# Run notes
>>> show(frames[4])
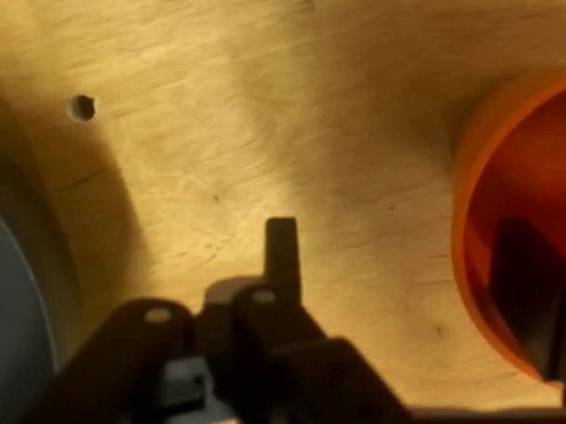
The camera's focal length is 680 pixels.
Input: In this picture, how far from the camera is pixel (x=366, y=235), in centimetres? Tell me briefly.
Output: Approximately 24.6 centimetres.
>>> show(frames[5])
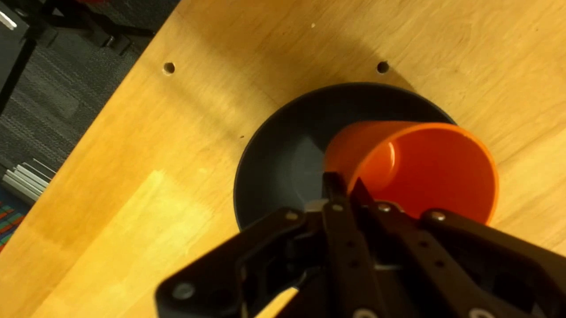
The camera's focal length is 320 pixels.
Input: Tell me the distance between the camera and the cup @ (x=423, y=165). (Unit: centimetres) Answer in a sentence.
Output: It's about 21.6 centimetres away.
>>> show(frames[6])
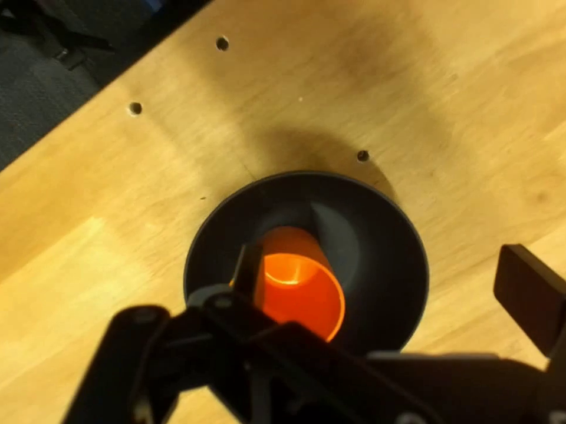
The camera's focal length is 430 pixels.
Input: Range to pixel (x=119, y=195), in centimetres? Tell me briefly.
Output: Around 35.7 centimetres.
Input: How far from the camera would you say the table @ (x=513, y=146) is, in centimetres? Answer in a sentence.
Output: The table @ (x=513, y=146) sits about 33.6 centimetres away.
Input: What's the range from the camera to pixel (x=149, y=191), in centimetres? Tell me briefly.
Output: Estimated at 35.5 centimetres.
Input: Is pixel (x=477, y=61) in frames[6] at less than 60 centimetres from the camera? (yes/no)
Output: yes
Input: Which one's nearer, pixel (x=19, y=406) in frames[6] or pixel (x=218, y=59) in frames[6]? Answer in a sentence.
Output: Pretty sure it's pixel (x=218, y=59) in frames[6].
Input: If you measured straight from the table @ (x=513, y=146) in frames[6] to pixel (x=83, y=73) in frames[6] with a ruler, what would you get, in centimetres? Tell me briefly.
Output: ~105.2 centimetres
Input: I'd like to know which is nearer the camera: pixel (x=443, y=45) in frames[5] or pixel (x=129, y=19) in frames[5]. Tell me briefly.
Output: Pixel (x=443, y=45) in frames[5], it seems.
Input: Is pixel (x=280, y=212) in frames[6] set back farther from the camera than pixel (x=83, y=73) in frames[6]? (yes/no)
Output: no
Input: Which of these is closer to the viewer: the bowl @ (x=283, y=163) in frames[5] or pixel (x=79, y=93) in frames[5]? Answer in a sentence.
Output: The bowl @ (x=283, y=163) in frames[5] is closest.
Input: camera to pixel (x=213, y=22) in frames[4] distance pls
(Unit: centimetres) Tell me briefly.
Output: Roughly 23.0 centimetres from the viewpoint.
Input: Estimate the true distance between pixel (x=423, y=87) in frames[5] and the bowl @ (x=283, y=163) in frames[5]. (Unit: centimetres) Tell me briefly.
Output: Best guess: 13.3 centimetres.
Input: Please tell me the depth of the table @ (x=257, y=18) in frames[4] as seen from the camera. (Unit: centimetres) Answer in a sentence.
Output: I'd estimate 22.8 centimetres.
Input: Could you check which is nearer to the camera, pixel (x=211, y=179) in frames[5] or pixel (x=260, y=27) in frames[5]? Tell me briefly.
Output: Looks like pixel (x=260, y=27) in frames[5].
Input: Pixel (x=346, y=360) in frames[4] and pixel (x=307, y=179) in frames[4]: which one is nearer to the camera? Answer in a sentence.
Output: The nearer one is pixel (x=346, y=360) in frames[4].
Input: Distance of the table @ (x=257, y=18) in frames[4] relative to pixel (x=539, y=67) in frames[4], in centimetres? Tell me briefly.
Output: 9.4 centimetres or so.
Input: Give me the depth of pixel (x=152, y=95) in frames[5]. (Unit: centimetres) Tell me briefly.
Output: Depth: 28.6 centimetres.
